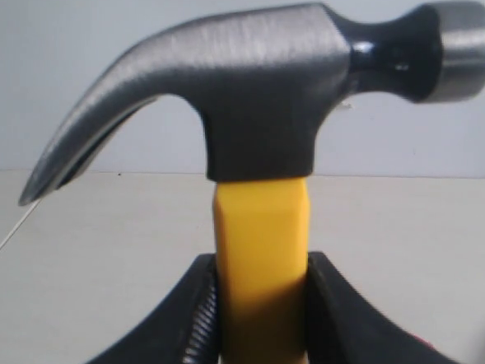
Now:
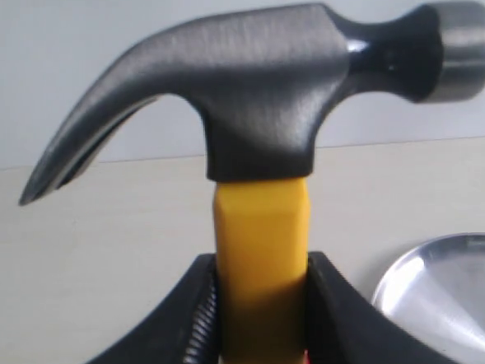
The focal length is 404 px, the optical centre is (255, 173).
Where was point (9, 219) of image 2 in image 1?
[142, 215]
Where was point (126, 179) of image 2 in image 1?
hidden
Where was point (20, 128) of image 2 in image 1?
[159, 136]
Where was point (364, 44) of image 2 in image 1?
moved
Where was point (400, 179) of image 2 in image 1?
out of view
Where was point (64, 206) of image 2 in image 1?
[189, 209]
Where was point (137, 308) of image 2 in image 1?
hidden
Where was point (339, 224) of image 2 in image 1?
[469, 262]
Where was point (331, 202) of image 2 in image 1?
[460, 236]
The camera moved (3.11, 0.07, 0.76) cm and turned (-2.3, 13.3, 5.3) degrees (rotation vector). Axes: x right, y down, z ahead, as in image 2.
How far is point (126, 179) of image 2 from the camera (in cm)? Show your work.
In image 1: hidden, so can't triangulate
Depth by eye ≈ 59.5 cm
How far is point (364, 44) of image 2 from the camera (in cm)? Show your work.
In image 1: it moved, so can't triangulate
Depth by eye ≈ 8.3 cm
